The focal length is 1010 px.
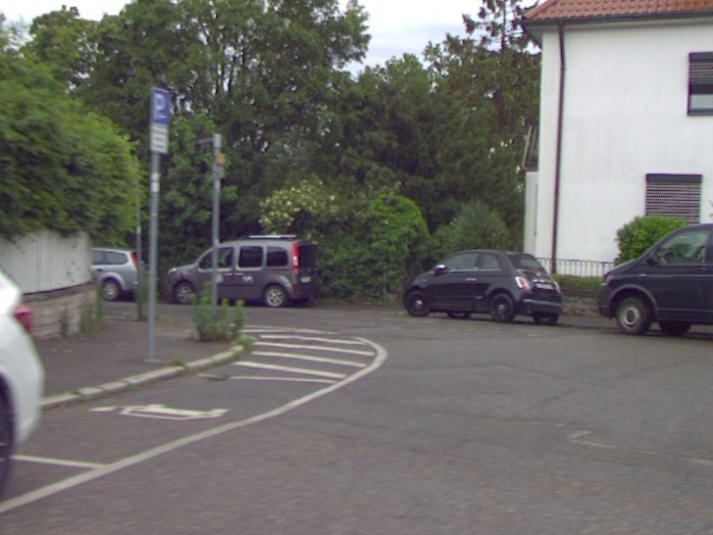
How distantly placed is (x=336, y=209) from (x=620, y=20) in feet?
27.6

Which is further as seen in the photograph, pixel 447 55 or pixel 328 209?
pixel 447 55

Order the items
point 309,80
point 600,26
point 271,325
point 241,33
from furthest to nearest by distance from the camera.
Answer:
point 241,33 > point 309,80 > point 600,26 > point 271,325

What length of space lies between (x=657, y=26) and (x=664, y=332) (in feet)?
32.5

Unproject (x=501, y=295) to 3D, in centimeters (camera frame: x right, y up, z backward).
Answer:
(284, -54, -2129)

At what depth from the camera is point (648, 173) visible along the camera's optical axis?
25.7m

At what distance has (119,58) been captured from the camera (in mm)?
31234

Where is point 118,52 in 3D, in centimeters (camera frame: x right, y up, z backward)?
(-756, 660, -3138)

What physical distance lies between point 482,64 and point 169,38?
103 feet

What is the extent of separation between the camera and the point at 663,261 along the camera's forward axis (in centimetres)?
1872

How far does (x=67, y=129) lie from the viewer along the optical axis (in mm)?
13097

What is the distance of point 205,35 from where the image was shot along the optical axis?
31893 mm

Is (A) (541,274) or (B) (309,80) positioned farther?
(B) (309,80)

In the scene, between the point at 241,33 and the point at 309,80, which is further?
the point at 241,33

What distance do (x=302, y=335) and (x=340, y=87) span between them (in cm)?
1720

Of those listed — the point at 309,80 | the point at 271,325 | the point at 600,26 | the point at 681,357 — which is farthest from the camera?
the point at 309,80

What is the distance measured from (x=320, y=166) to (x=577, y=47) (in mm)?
9236

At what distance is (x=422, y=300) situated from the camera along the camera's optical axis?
2271 centimetres

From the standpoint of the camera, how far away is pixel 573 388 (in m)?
10.8

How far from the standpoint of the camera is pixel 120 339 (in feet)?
43.4

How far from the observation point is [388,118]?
33311 millimetres

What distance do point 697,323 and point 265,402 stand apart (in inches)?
505

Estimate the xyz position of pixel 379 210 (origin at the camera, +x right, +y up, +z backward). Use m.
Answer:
(0.54, 1.48, -27.52)
